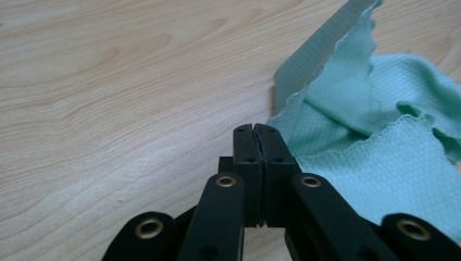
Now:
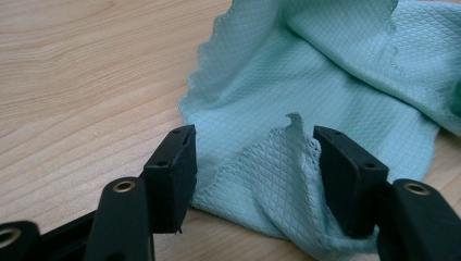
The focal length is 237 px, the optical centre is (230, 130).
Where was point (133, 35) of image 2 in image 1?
[141, 90]
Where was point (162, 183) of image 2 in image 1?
on the gripper
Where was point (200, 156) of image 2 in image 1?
hidden
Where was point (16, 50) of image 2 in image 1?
[28, 108]
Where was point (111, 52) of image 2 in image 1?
[123, 110]
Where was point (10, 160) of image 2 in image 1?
[44, 231]
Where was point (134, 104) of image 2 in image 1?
[152, 169]
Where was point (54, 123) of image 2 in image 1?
[79, 190]
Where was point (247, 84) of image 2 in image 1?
hidden
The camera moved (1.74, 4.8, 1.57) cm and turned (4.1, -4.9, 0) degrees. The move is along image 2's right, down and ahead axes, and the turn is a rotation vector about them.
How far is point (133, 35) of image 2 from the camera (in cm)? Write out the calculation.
Match in image 1: (141, 90)
Lens distortion: small
Without the rotation = (141, 90) rotated by (-4.1, 4.9, 0) degrees = (164, 108)
Parallax in y = 108 − 35 = 73 px
Pixels from centre = 108 − 130 = -22 px
Depth = (focal length × move down − pixels from centre × move ahead) ÷ parallax = (237 × 4.8 − (-22) × 1.57) ÷ 73 = (1137.6 − (-34.54)) ÷ 73 = 1172.14 ÷ 73 = 16.1 cm
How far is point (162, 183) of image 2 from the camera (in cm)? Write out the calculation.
Match in image 1: it moves with the camera, so can't triangulate
Depth ≈ 6.8 cm
